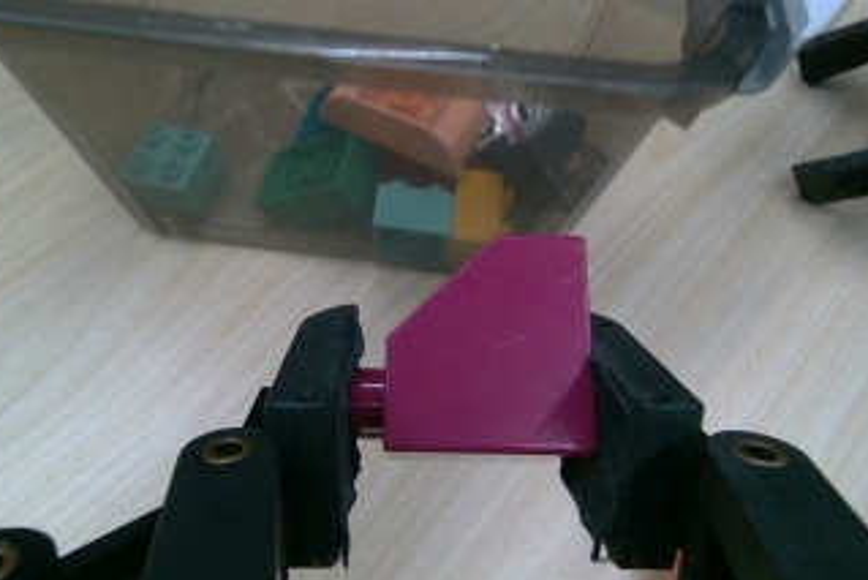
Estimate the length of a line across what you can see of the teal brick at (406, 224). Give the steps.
Actual size: about 3.0 cm
Opposite edges: (373, 222), (449, 228)
Size in pixels = sqrt((449 - 373)^2 + (228 - 222)^2) = 76 px
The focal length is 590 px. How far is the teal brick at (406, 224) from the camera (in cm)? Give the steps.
Depth = focal length * actual size / size in pixels = 590 * 3.0 / 76 = 23.3 cm
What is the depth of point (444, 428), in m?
0.087
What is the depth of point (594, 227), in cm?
28.2
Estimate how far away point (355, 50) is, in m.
0.144
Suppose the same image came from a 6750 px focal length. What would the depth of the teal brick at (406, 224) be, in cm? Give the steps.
Depth = focal length * actual size / size in pixels = 6750 * 3.0 / 76 = 266.4 cm
